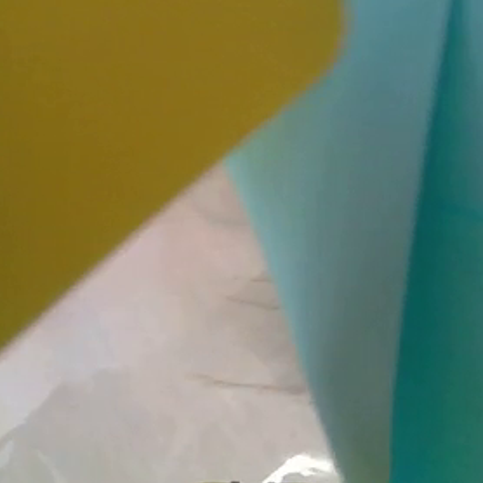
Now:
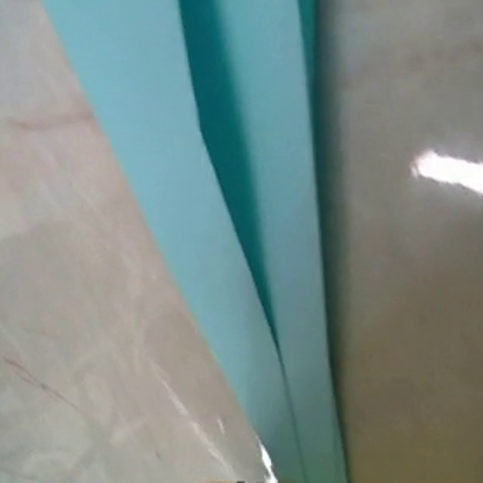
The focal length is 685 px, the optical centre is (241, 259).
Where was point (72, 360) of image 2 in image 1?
out of view
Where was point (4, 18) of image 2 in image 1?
[213, 308]
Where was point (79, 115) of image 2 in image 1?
[279, 386]
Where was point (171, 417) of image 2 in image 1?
out of view
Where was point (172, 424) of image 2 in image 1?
out of view
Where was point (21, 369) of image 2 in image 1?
out of view
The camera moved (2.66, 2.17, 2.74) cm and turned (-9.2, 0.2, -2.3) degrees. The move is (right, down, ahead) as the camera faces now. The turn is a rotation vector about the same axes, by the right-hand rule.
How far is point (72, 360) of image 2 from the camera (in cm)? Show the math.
In image 1: out of view, so can't triangulate
Depth by eye ≈ 13.1 cm
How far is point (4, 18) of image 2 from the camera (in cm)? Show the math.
In image 1: (213, 308)
Lens distortion: small
Corrected for the turn = (213, 308) rotated by (9.2, -0.2, 2.3) degrees = (211, 197)
Parallax in x = 211 − 4 = 207 px
Pixels from centre = 211 − 241 = -30 px
Depth = (focal length × move right − pixels from centre × move ahead) / parallax = (685 × 2.66 − (-30) × 2.74) / 207 = (1822.1 − (-82.2)) / 207 = 1904.3 / 207 = 9.2 cm
